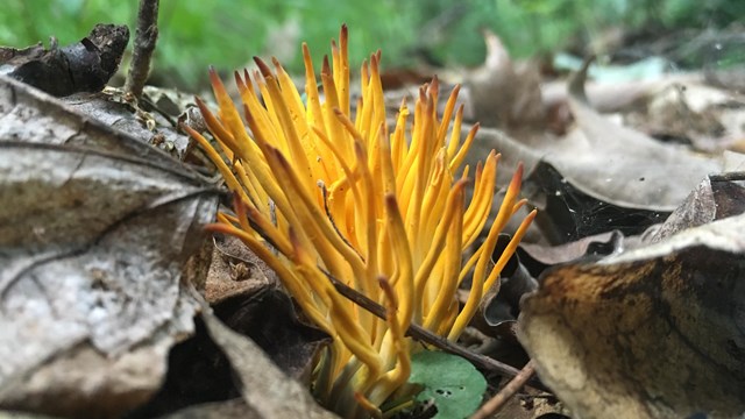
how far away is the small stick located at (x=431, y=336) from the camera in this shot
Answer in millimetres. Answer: about 236 mm
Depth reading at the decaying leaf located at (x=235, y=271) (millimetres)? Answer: about 252 mm
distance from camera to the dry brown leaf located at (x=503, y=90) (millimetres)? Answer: about 487 mm
